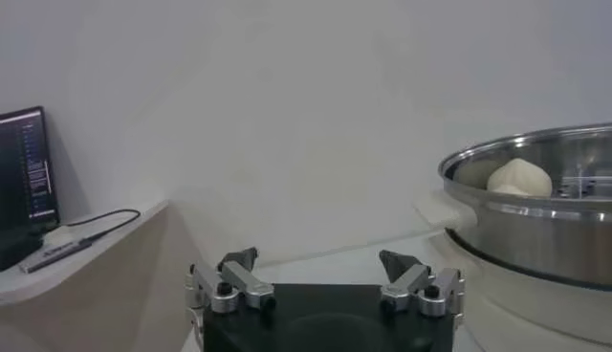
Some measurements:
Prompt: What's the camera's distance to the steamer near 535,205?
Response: Looks like 0.249 metres.

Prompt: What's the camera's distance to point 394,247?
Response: Looks like 0.646 metres.

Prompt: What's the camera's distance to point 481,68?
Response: Looks like 0.602 metres.

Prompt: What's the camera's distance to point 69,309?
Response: Looks like 0.723 metres.

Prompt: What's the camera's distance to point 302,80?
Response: Looks like 0.610 metres.

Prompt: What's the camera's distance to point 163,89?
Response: Looks like 0.617 metres.

